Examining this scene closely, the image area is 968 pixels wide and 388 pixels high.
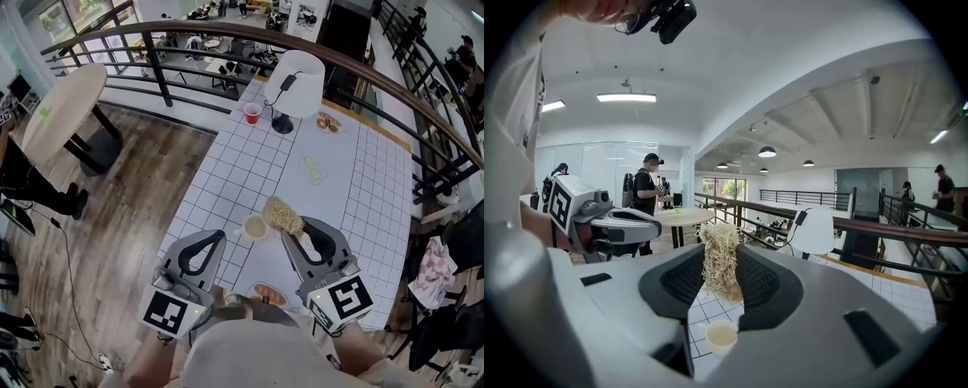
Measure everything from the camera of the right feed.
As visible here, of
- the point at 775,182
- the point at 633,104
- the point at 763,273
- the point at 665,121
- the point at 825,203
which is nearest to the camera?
the point at 763,273

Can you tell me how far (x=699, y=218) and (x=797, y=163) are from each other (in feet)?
18.46

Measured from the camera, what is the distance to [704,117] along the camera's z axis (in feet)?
8.94

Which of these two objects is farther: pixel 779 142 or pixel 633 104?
pixel 779 142

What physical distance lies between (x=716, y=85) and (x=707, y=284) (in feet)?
10.41

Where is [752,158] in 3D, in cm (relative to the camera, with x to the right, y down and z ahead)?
(161.1, -177.8, 609.7)

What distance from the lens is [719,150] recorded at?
5.54 metres

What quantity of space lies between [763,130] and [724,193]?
3.73 metres

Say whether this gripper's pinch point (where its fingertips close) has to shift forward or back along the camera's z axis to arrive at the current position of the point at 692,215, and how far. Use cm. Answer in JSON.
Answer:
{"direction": "forward", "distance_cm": 159.6}

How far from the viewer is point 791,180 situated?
18.473 feet

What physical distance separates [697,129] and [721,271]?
3696mm

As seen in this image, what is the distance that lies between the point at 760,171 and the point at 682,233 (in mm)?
5509

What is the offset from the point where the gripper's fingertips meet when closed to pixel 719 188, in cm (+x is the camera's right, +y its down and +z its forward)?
(-21.7, -15.6, 609.9)

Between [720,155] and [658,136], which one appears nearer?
[658,136]

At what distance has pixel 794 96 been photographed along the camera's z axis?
86.5cm

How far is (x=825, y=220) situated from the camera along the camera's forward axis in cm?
35.1

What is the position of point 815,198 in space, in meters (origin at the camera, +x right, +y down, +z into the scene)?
(4.431, 0.348, 4.652)

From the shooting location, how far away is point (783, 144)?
4.80m

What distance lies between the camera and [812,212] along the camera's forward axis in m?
0.38

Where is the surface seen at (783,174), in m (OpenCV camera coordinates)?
(3.390, -0.917, 5.988)

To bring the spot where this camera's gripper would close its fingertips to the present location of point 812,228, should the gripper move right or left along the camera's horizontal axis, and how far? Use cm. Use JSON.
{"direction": "right", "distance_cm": 35.1}

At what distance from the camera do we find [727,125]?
172.6cm

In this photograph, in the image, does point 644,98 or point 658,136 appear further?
point 658,136

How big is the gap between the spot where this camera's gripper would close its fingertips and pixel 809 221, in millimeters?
444

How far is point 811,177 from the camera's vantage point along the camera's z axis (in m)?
4.75

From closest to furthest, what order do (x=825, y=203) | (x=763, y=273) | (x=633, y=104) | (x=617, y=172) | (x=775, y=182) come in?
1. (x=763, y=273)
2. (x=633, y=104)
3. (x=617, y=172)
4. (x=825, y=203)
5. (x=775, y=182)

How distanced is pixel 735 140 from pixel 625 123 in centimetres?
393.9
